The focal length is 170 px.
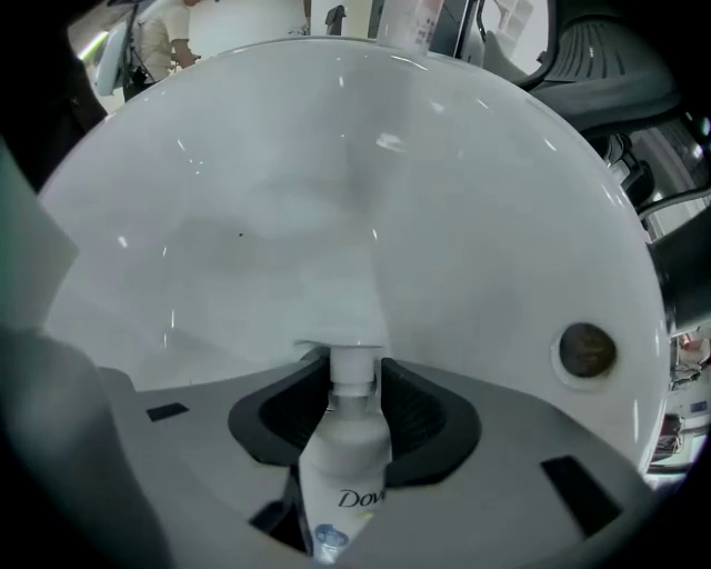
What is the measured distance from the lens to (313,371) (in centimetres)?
8.1

